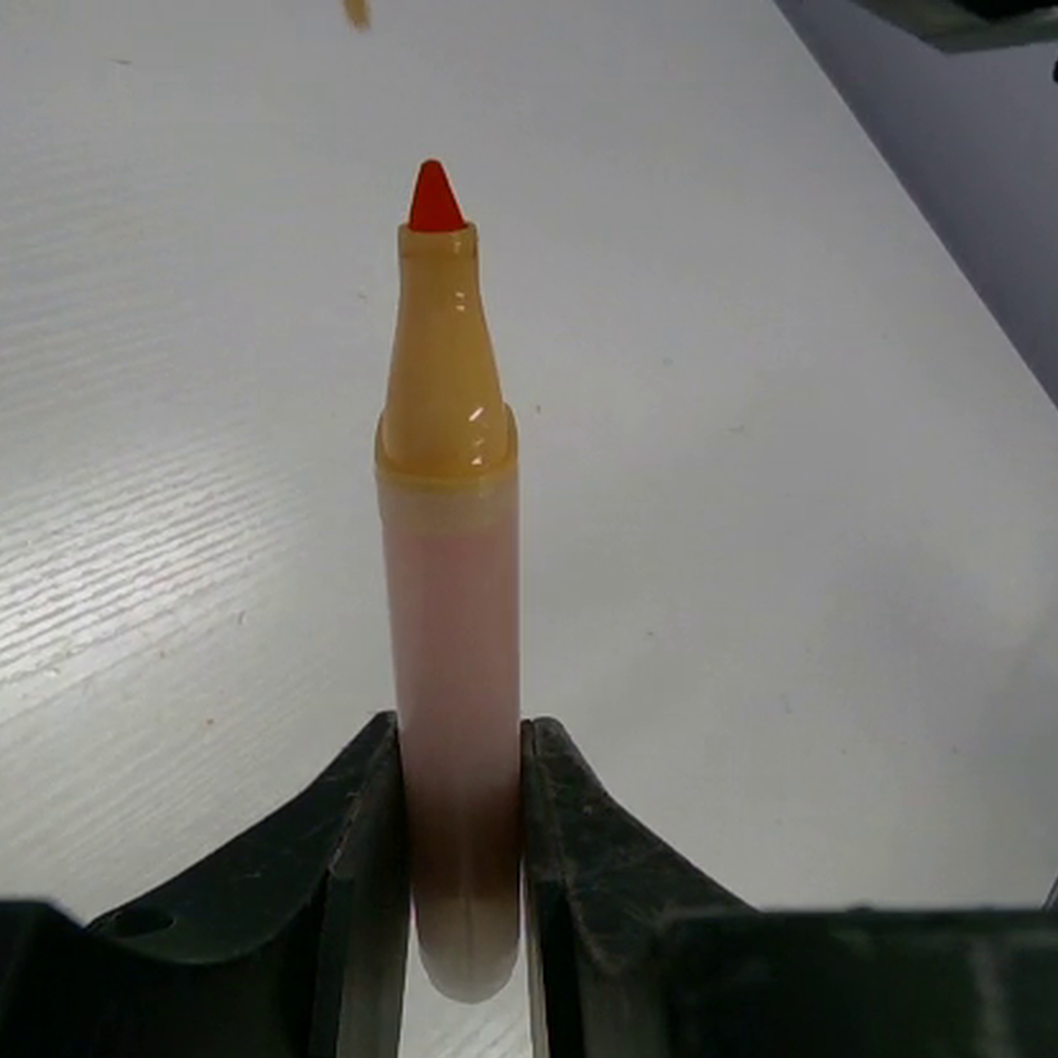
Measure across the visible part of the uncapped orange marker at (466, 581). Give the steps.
Physical span ≈ 1.4 cm
Edge pixels: (388, 581), (518, 581)
Span in the image = 518 − 388 = 130 px
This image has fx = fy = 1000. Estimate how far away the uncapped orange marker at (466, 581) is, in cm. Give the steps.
Depth = focal length × physical span ÷ span in the image = 1000 × 1.4 ÷ 130 = 10.8 cm
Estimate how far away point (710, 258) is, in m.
0.470
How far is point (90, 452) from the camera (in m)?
0.269
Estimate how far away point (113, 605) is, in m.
0.257
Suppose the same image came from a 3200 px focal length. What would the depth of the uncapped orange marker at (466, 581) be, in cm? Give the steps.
Depth = focal length × physical span ÷ span in the image = 3200 × 1.4 ÷ 130 = 34.5 cm
